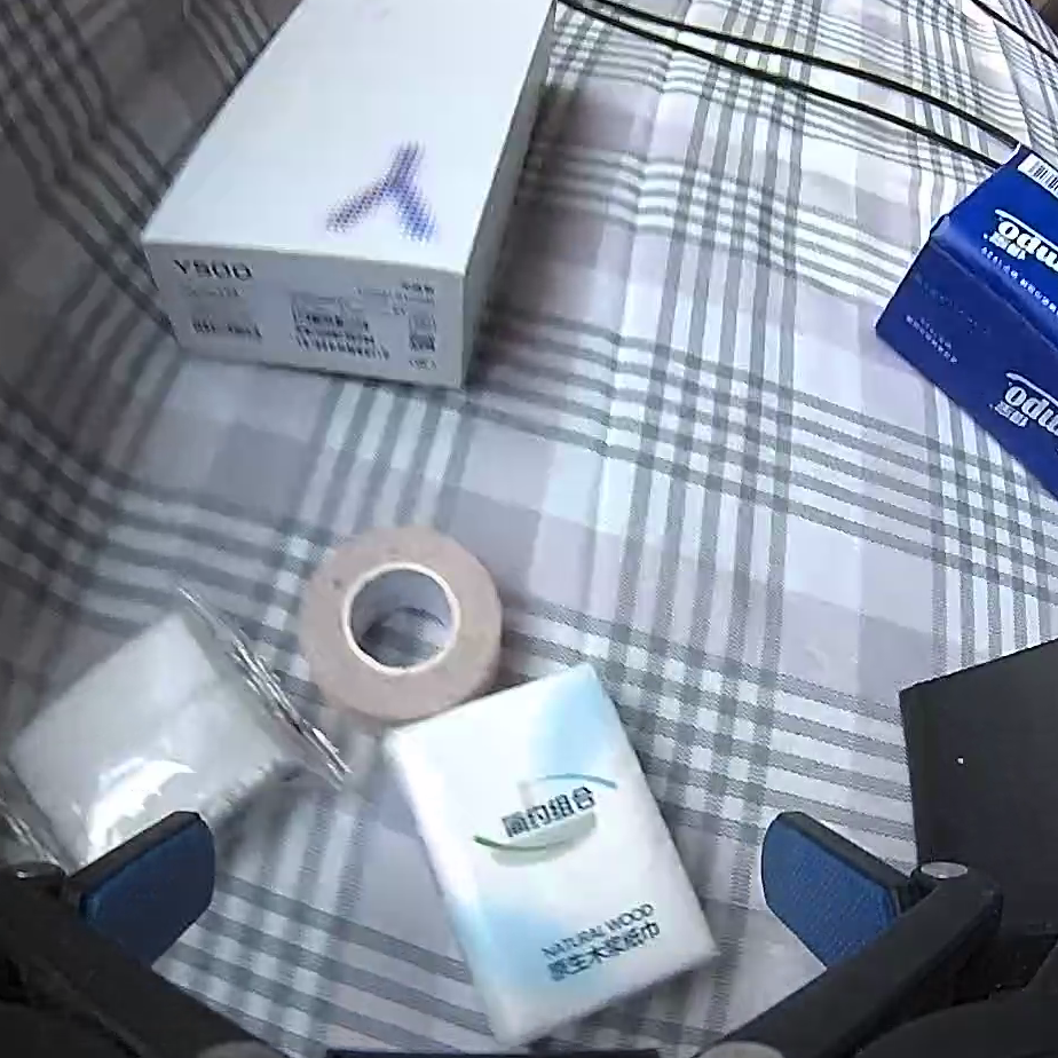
Prompt: Say whether the white tissue pack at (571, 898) appears up or down from the blue Tempo tissue box at (1029, 308) in the image.
Response: down

Prompt: which direction does the blue Tempo tissue box at (1029, 308) need to be dragged to reach the white tissue pack, right or left?
Response: left

Prompt: In the picture, would the white tissue pack be moved right or left to get to the tape roll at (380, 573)?
Response: left

Prompt: To place the white box at (330, 226) at the horizontal centre of the image, should we move it left or right?
Response: right

Prompt: In image coordinates, must the tape roll move up or down to reach the white tissue pack?
Response: down

Prompt: Is the tape roll thinner than 9 cm across?
Response: Yep

